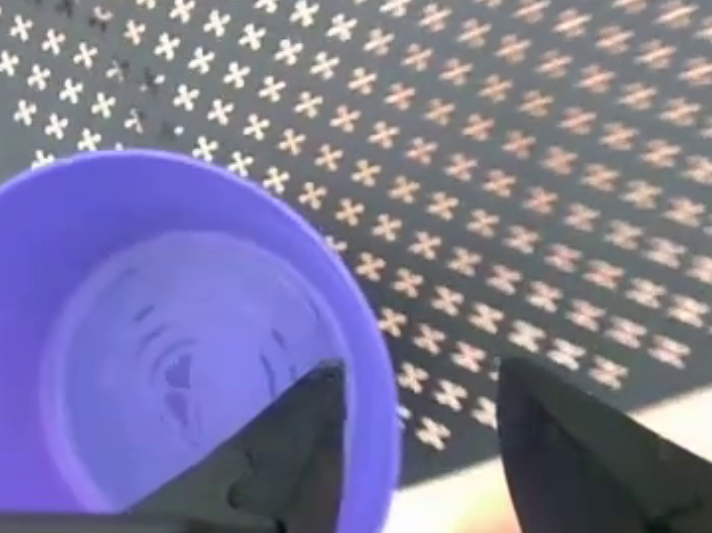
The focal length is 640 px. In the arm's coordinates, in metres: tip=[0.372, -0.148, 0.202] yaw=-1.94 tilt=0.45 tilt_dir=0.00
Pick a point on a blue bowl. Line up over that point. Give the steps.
Blue bowl: pixel (135, 337)
Where the gripper would land: (437, 355)
Gap right in the picture ≈ -0.088 m
Gap up in the picture ≈ 0.003 m
Picture right, in the arm's axes = (cos(yaw), sin(yaw)) = (cos(-1.94), sin(-1.94)) = (-0.361, -0.933)
Picture up, in the arm's axes = (-sin(yaw), cos(yaw)) = (0.933, -0.361)
Move = gap right * picture right + gap up * picture up = -0.088 * (-0.361, -0.933) + 0.003 * (0.933, -0.361) = (0.035, 0.081) m
New position = tip + move = (0.372, -0.148) + (0.035, 0.081) = (0.407, -0.067) m
Distance to move = sqrt(0.035^2 + 0.081^2) = 0.088 m
Lined up to begin with (within 0.02 m)? 0.088 >= 0.02, so no
